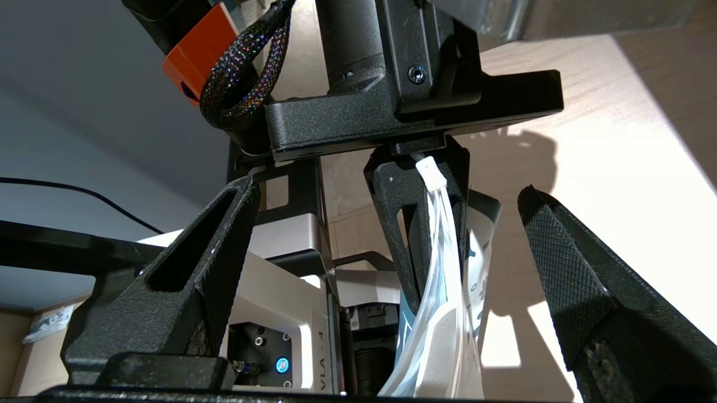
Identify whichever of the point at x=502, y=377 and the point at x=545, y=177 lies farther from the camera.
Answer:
point at x=545, y=177
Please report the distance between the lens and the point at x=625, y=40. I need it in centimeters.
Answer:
33.1
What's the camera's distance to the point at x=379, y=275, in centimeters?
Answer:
86.6
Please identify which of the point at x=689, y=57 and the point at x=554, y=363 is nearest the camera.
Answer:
point at x=554, y=363
